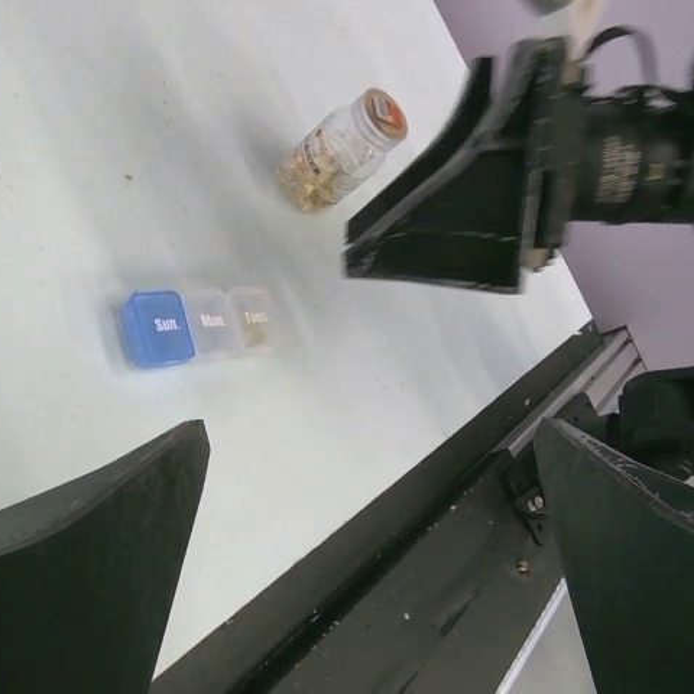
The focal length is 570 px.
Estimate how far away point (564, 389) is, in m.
0.608
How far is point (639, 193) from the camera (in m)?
0.262
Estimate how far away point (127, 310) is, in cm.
29.1
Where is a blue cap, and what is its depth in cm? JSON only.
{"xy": [158, 333], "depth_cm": 29.0}
